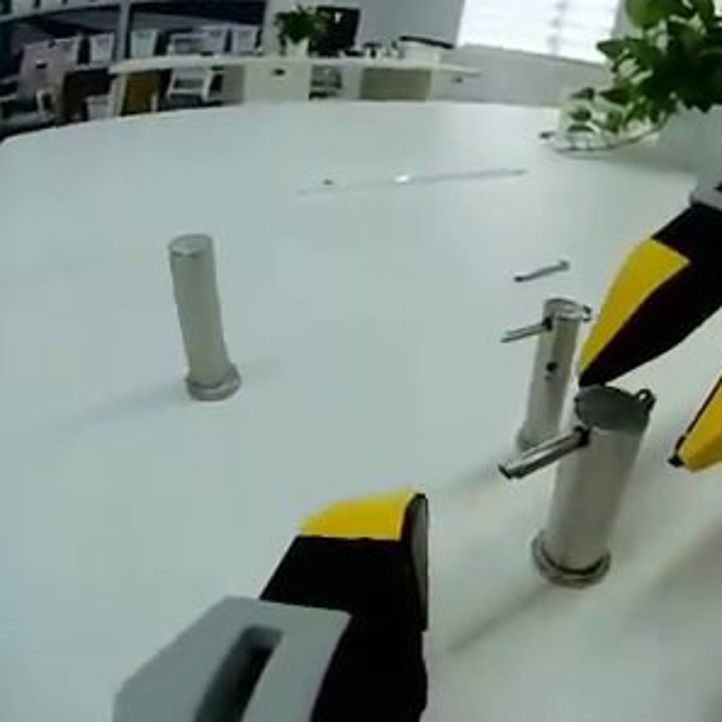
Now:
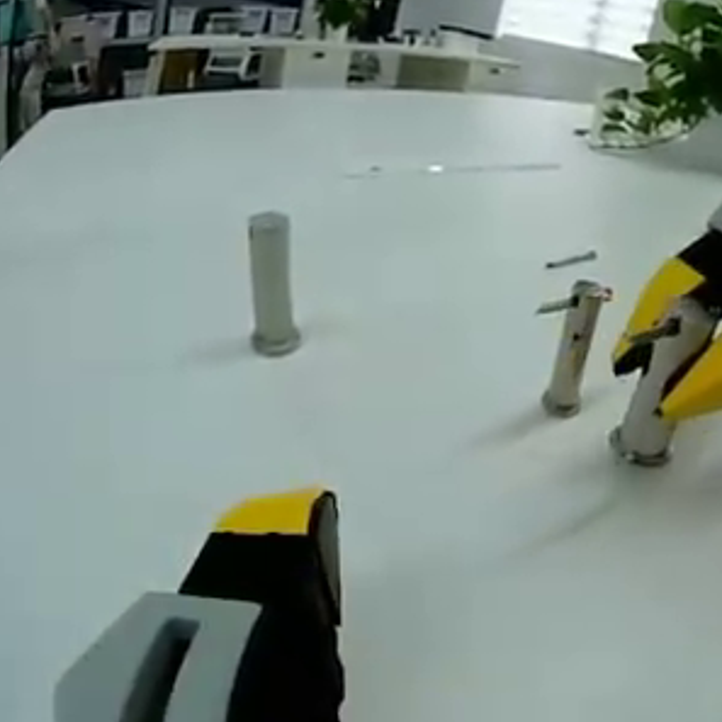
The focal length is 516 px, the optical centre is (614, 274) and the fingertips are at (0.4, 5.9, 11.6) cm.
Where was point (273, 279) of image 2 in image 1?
[203, 311]
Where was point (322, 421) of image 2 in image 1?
[263, 472]
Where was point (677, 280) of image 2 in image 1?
[653, 267]
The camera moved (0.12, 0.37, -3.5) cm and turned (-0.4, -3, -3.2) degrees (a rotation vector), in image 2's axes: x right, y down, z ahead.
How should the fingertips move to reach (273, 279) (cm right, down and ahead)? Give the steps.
Same point in image 1: (203, 311)
Lens distortion: too large to triangulate
Depth ≈ 19.4 cm
Right of the camera ≈ -15.3 cm
Down from the camera ≈ 0.2 cm
Offset = (right, down, depth) - fingertips = (-15.3, 0.2, 19.4) - (0.4, 5.9, 11.6) = (-15.7, -5.7, 7.8) cm
Would closing now pinch that exact spot? no
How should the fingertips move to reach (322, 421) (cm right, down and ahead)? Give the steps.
Same point in image 1: (263, 472)
Lens distortion: too large to triangulate
Depth ≈ 18.0 cm
Right of the camera ≈ -12.0 cm
Down from the camera ≈ 6.0 cm
Offset = (right, down, depth) - fingertips = (-12.0, 6.0, 18.0) - (0.4, 5.9, 11.6) = (-12.4, 0.1, 6.4) cm
Would closing now pinch that exact spot? no
